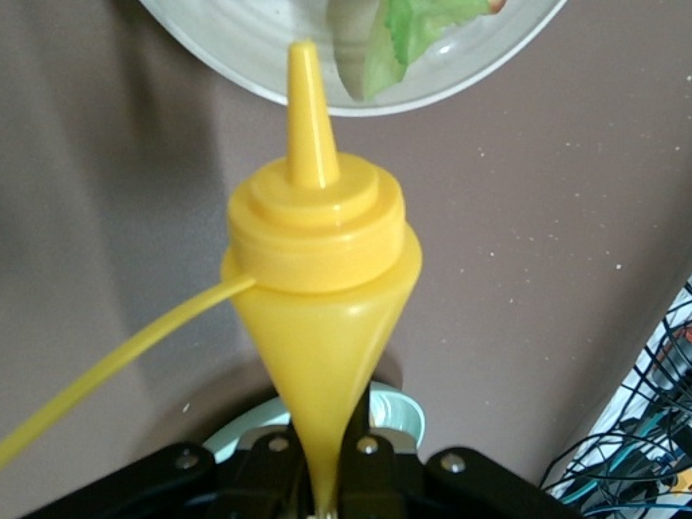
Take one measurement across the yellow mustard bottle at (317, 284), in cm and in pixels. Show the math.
True size: about 3.9 cm
Opposite edges: (239, 314), (418, 246)
Apparent size = sqrt((418 - 239)^2 + (314 - 246)^2) = 191 px
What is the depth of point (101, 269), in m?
0.223
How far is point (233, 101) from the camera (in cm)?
20.7
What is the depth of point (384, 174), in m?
0.111
